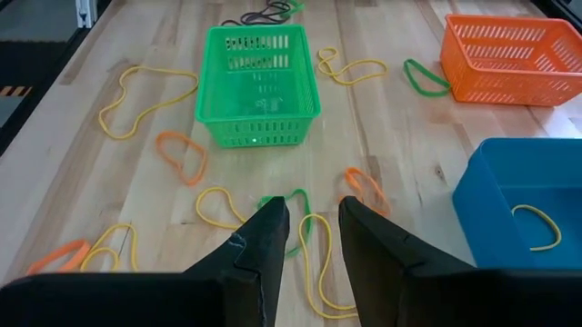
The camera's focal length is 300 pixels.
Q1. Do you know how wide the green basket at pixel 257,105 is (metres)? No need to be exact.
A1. 0.11 metres

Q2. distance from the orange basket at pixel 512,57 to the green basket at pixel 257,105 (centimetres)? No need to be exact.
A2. 35 centimetres

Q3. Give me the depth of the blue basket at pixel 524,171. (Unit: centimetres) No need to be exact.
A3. 27 centimetres

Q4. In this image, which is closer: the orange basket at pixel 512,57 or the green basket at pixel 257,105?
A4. the green basket

